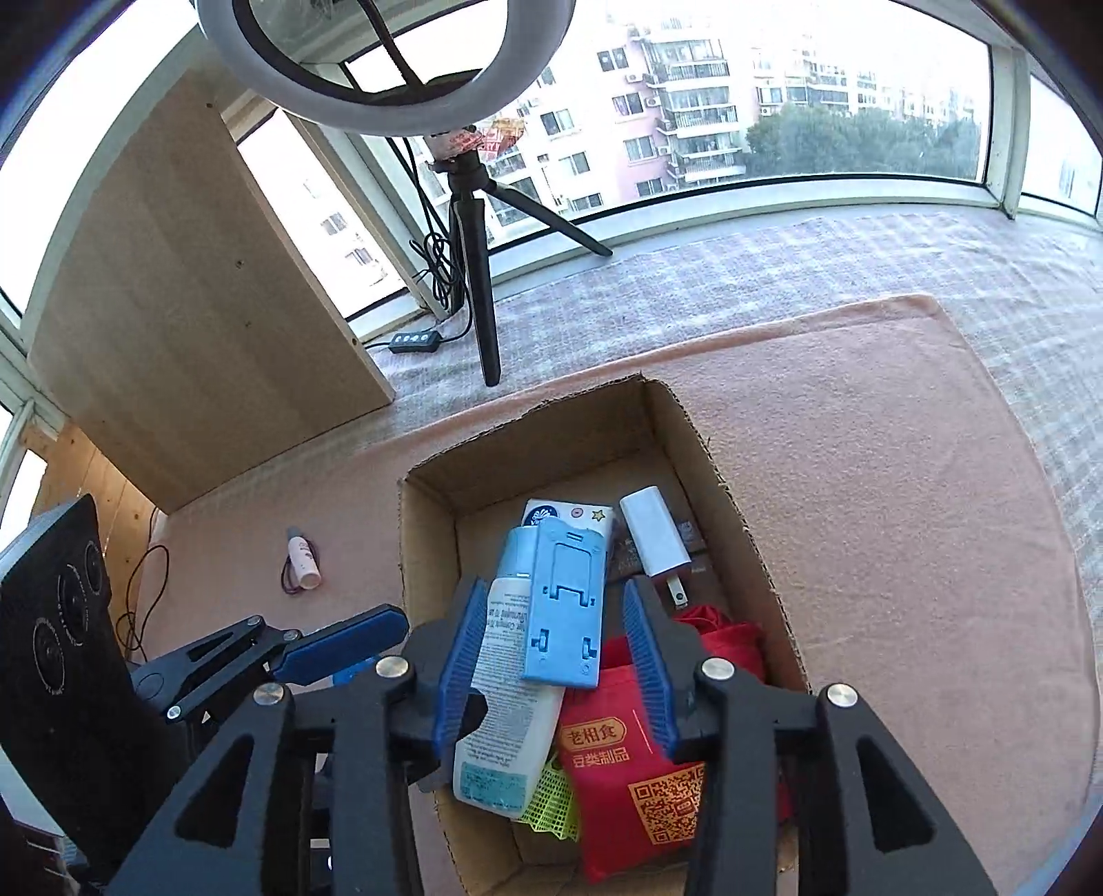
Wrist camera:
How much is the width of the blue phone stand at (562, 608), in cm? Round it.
Close to 3 centimeters.
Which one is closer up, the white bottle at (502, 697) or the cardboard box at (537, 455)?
Closer: the white bottle
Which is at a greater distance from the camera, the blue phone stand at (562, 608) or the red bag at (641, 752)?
The more distant is the blue phone stand.
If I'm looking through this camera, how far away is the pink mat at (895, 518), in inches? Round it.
Maybe 8 inches.
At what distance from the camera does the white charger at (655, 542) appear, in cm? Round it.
The camera is 20 centimeters from the white charger at (655, 542).
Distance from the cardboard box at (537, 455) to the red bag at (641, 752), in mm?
Roughly 179 millimeters in a straight line.
